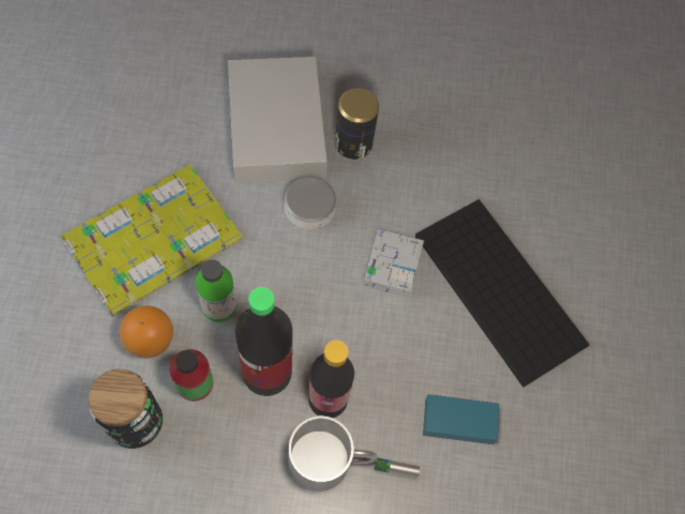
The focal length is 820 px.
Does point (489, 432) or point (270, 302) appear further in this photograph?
point (489, 432)

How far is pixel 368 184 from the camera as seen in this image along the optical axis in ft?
4.593

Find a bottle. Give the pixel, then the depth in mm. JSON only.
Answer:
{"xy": [216, 291], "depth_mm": 1182}

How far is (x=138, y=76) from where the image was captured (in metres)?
1.464

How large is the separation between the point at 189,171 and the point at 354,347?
40.9 centimetres

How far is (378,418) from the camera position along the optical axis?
4.044 feet

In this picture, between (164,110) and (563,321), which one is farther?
(164,110)

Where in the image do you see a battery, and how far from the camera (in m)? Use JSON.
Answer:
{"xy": [396, 468], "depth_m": 1.185}

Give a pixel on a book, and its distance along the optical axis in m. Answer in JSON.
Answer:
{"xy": [151, 239], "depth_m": 1.322}

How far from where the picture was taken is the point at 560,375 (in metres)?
1.278

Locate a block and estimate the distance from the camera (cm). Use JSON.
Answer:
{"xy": [460, 419], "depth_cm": 120.9}

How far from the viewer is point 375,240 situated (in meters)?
1.324

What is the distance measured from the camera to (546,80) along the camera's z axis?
1515 mm

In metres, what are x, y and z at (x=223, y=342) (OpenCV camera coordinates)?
(-0.184, 0.132, 1.267)

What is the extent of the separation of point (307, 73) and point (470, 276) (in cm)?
45.1

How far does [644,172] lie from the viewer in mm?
1444

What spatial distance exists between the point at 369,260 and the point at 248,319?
322 mm

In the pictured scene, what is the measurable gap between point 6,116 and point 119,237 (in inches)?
12.50

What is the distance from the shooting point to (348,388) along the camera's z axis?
1.107 m

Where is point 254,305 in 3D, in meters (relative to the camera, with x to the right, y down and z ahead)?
(-0.105, 0.058, 0.975)
